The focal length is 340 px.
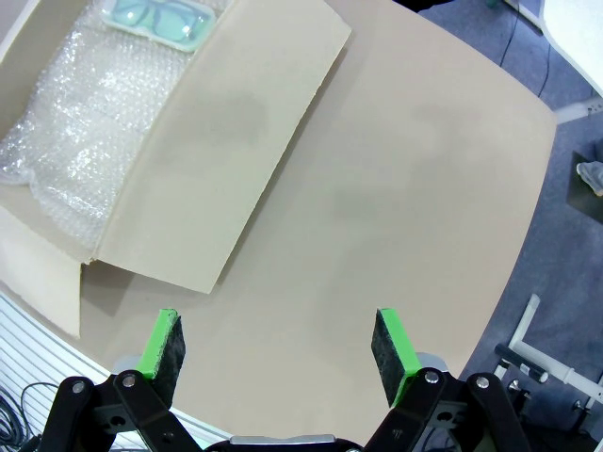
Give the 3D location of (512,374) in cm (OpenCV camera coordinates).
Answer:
(102.5, 69.2, 134.2)

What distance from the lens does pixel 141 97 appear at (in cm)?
34.8

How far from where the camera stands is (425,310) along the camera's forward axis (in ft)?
1.270

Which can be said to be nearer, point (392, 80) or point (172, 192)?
point (172, 192)

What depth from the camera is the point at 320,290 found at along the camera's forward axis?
37.9 cm

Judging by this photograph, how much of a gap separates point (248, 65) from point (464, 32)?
1.502m

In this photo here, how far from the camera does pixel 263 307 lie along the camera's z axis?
0.376 m

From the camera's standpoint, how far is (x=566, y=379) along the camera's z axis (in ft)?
2.924

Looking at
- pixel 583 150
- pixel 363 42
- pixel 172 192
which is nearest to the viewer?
pixel 172 192

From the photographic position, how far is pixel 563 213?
1337 mm

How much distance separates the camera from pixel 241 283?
37.3 centimetres

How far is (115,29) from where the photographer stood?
0.339 m

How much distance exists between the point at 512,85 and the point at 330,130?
281 millimetres

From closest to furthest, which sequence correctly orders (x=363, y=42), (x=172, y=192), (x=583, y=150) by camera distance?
1. (x=172, y=192)
2. (x=363, y=42)
3. (x=583, y=150)

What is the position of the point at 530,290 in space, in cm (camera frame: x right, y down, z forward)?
(107.6, 27.2, 133.7)

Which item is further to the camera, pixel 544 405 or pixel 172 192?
pixel 544 405

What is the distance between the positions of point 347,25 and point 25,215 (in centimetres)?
40.4

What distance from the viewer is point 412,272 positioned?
0.384 m

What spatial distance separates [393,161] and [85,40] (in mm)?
434

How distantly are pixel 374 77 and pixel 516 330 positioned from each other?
145.4cm

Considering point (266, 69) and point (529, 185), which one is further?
point (529, 185)

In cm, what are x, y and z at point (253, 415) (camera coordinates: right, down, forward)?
(-6.0, 22.9, 38.2)

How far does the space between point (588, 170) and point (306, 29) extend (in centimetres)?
171.3
